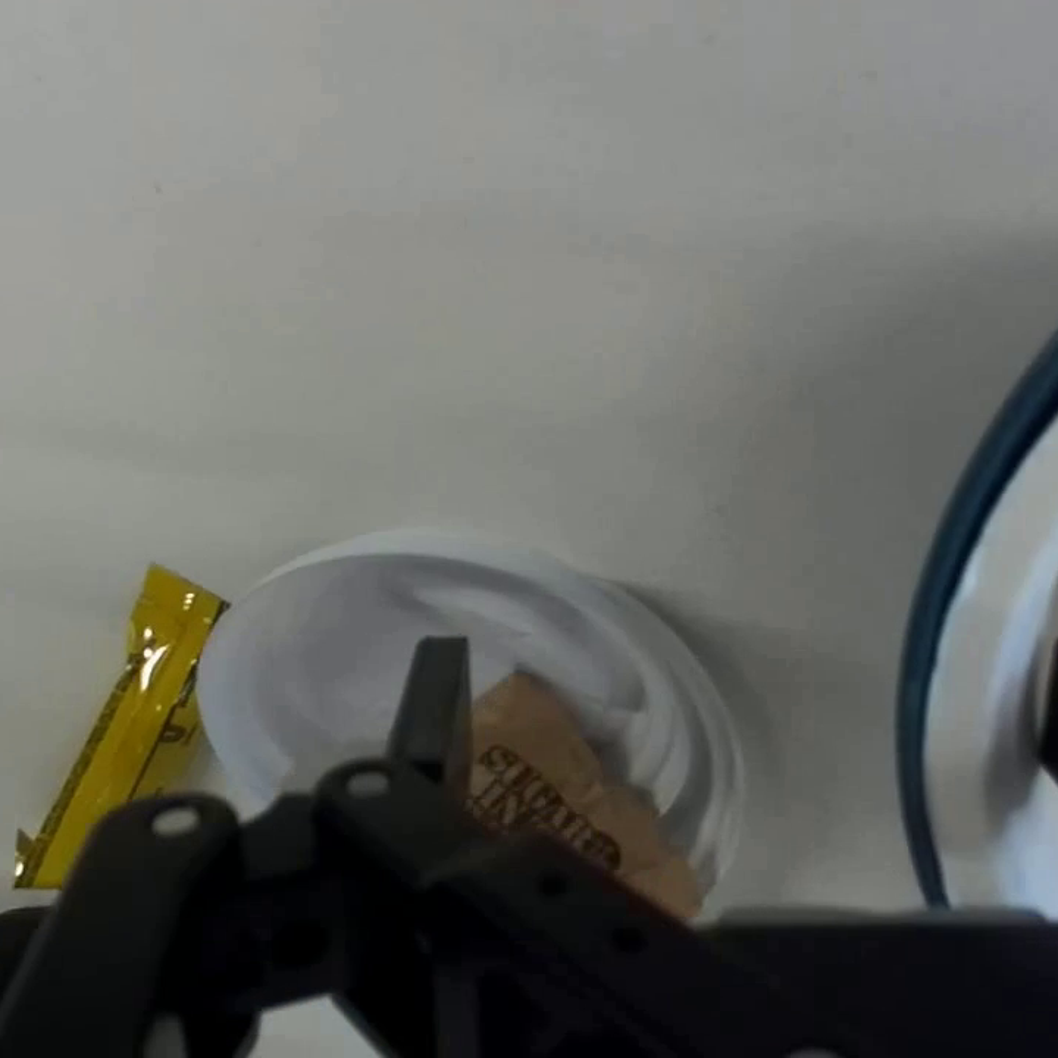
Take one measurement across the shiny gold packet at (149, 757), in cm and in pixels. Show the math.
Actual size ≈ 2.5 cm
Edges: (93, 729), (185, 775)
Apparent size = sqrt((185 - 93)^2 + (775 - 729)^2) = 103 px
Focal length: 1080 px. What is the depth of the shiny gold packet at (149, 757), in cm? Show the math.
Depth = focal length * actual size / apparent size = 1080 * 2.5 / 103 = 26.2 cm
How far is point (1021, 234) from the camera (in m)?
0.180
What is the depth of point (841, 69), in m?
0.180
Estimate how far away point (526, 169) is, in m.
0.200
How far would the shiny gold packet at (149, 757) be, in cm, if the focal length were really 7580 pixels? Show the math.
Depth = focal length * actual size / apparent size = 7580 * 2.5 / 103 = 184.0 cm
